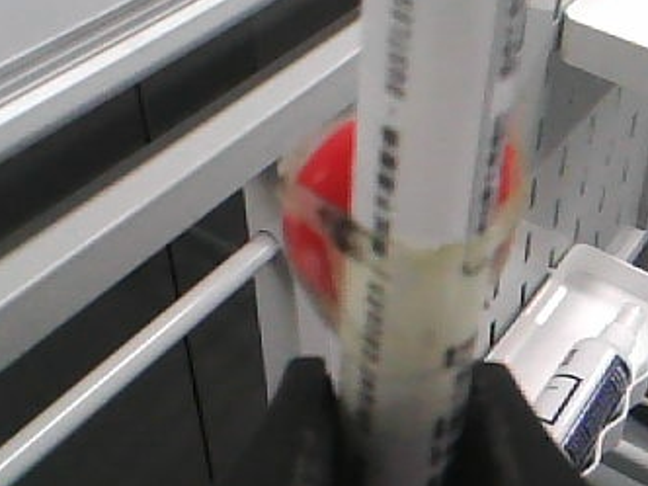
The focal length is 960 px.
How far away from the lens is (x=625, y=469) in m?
1.003

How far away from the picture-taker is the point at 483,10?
0.082 m

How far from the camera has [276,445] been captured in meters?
0.093

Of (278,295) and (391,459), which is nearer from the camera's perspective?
(391,459)

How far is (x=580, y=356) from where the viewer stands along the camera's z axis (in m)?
0.582

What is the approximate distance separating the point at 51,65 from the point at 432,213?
155 mm

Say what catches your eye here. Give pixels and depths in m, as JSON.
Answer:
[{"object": "marker", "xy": [432, 118], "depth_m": 0.088}, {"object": "white tray", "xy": [635, 2], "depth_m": 0.511}]

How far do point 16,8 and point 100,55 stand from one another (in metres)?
0.026

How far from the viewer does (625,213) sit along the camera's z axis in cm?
75.6

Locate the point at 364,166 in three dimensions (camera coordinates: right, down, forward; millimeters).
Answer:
(4, -8, 97)

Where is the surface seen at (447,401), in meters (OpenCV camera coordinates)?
(0.014, 0.017, 0.108)

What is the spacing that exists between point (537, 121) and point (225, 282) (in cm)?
25.8

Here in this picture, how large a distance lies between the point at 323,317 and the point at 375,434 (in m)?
0.016

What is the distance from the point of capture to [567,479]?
0.288ft

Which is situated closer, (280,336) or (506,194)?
(506,194)

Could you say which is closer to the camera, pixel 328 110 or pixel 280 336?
pixel 328 110

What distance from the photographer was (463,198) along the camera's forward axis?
0.309ft

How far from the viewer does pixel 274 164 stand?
12.35 inches
